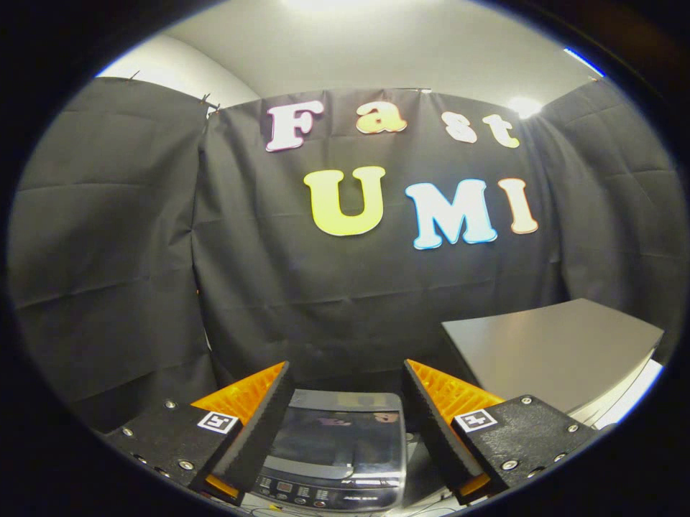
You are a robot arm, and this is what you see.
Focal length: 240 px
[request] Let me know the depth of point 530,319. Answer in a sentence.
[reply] The distance between the lens and point 530,319 is 12.6 in.
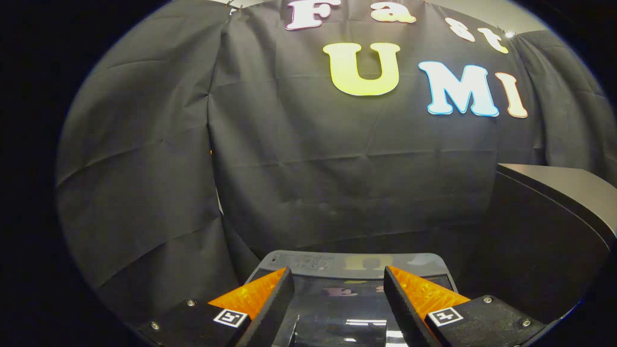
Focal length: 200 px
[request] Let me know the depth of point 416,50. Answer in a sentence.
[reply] The distance between the lens and point 416,50 is 24.1 in.
